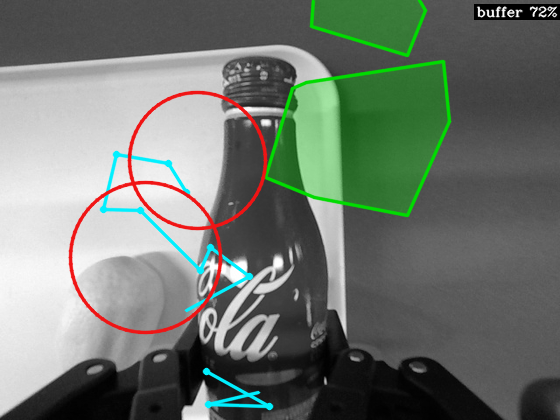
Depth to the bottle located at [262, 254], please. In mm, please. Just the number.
110

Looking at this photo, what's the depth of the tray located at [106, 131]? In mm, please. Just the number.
216

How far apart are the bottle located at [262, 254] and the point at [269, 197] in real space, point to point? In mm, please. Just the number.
19

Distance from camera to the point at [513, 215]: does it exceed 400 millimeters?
No.

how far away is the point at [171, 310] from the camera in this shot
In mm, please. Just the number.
228

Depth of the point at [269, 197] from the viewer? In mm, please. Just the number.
113

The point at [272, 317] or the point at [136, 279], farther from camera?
point at [136, 279]

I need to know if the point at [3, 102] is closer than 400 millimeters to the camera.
Yes.

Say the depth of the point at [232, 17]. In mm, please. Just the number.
204

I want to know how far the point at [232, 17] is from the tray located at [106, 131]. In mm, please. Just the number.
107

